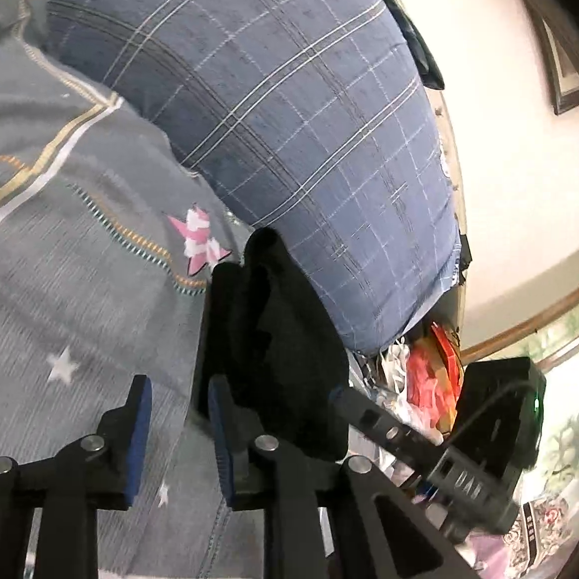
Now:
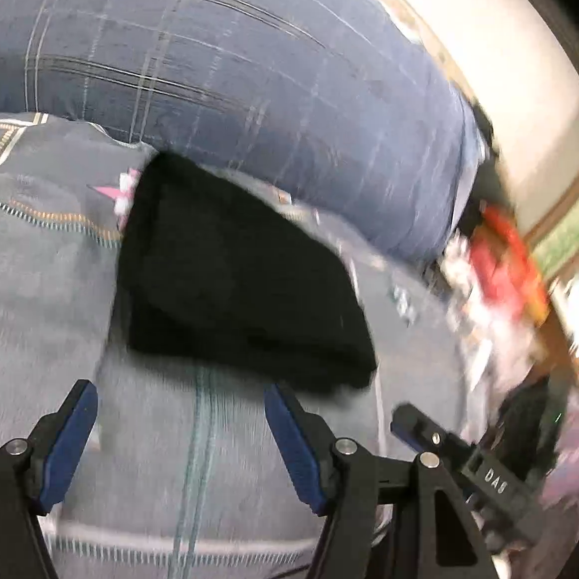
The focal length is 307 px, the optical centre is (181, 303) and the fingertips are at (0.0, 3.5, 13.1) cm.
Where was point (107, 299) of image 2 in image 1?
[188, 360]
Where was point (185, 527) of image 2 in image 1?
[203, 570]
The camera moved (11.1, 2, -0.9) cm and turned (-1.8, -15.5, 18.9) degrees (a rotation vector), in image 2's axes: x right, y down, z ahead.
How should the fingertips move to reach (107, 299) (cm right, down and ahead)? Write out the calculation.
In image 1: (188, 360)
Lens distortion: small
Without the rotation = (188, 360) rotated by (1.8, 15.5, -18.9) degrees = (290, 333)
Disparity in x = 290 - 107 = 183 px
Pixels from centre = 290 - 181 = 109 px
Depth = (focal length * move right - pixels from centre * move ahead) / disparity = (307 * 11.1 - 109 * (-0.9)) / 183 = (3407.7 - (-98.1)) / 183 = 3505.8 / 183 = 19.2 cm
Right of the camera = (x - centre x) * depth / focal length = (107 - 181) * 19.2 / 307 = -4.6 cm
Down from the camera = (y - centre y) * depth / focal length = (299 - 303) * 19.2 / 307 = -0.3 cm
Offset = (right, down, depth) - fingertips = (-4.6, -0.3, 19.2) - (0.0, 3.5, 13.1) = (-4.6, -3.8, 6.1) cm
Between the fingers? no
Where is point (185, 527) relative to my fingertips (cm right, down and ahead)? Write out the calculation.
In image 1: (203, 570)
Lens distortion: too large to triangulate
Depth: about 15.1 cm
Right of the camera: about 0.2 cm
Down from the camera: about 13.6 cm
Offset = (right, down, depth) - fingertips = (0.2, 13.6, 15.1) - (0.0, 3.5, 13.1) = (0.2, 10.1, 2.0) cm
Between the fingers? no
